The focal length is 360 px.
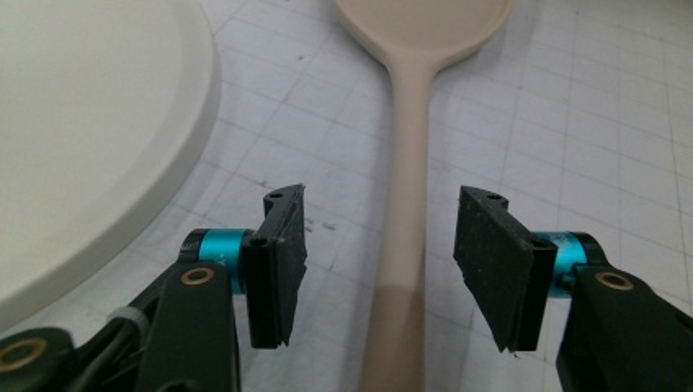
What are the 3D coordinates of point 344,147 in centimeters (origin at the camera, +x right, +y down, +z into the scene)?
(-0.1, -1.9, 14.2)

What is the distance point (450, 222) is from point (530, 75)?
3.82 inches

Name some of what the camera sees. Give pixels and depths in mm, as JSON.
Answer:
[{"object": "handle", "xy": [406, 213], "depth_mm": 121}]

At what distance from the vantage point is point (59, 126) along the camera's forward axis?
0.123 meters

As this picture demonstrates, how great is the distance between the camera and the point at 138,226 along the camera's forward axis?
0.379 feet

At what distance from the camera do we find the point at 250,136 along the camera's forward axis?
141 mm

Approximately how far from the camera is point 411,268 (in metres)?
0.112

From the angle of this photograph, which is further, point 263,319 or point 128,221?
point 128,221

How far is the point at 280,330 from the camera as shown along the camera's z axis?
0.074 meters

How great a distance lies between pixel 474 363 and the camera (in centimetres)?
10.8

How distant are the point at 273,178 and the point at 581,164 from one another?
128 mm

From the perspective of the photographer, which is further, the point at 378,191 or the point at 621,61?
the point at 621,61

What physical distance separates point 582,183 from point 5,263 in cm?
19.9

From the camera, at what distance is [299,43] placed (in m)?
0.170

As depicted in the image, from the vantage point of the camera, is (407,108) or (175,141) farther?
(407,108)

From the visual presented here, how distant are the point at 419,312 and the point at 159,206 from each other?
0.091m

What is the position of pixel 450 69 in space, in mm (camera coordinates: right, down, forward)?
(50, -61, 170)

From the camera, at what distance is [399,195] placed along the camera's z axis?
125 millimetres
